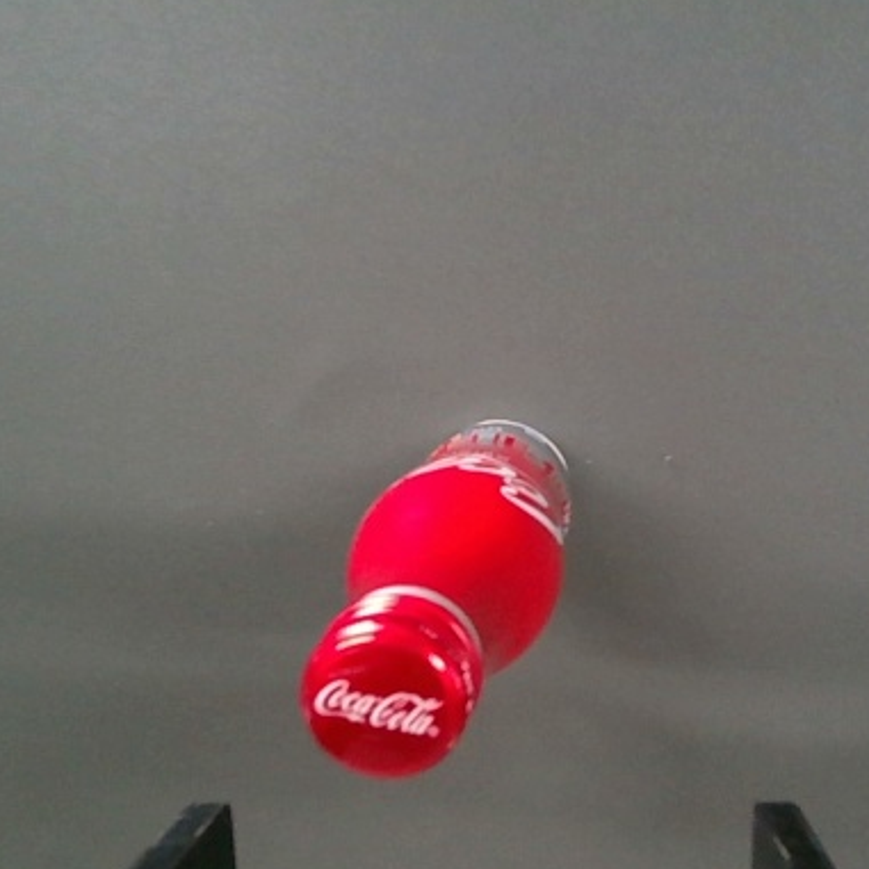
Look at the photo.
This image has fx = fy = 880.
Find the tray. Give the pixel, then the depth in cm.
This photo doesn't show any tray.
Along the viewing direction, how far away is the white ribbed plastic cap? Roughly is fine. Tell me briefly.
I can't answer that: there isn't a white ribbed plastic cap in the photo.
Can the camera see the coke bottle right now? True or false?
True.
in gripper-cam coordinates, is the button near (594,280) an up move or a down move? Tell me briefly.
This photo doesn't show any button.
